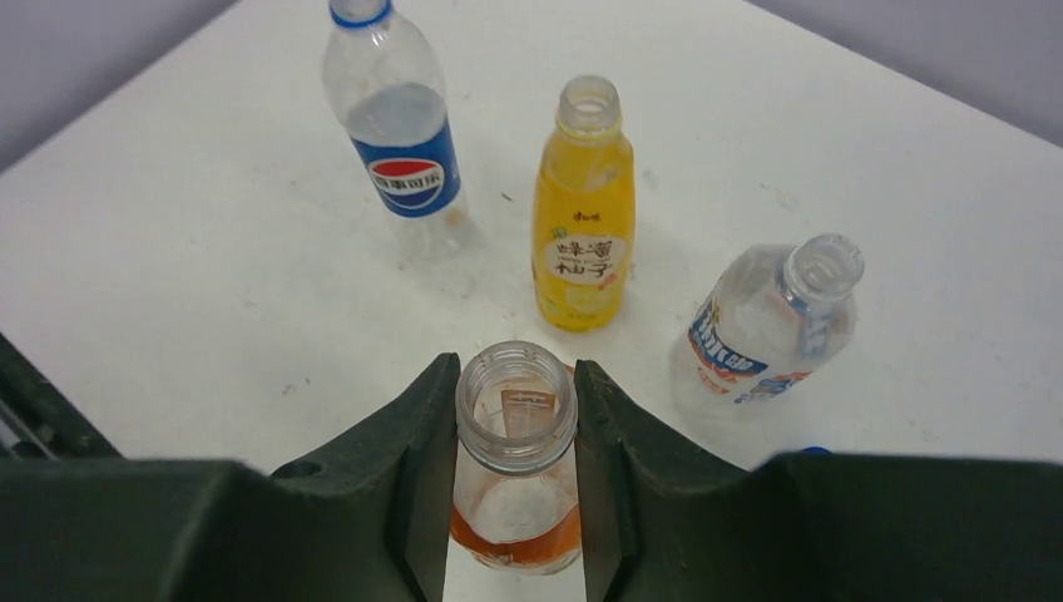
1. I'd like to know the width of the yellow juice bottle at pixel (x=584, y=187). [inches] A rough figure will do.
2in.
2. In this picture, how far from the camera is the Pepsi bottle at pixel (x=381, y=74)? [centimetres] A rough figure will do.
29cm.
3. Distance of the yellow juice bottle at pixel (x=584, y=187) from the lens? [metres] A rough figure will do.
0.28m.
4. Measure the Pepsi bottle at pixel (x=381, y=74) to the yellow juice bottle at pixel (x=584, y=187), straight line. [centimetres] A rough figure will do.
12cm.
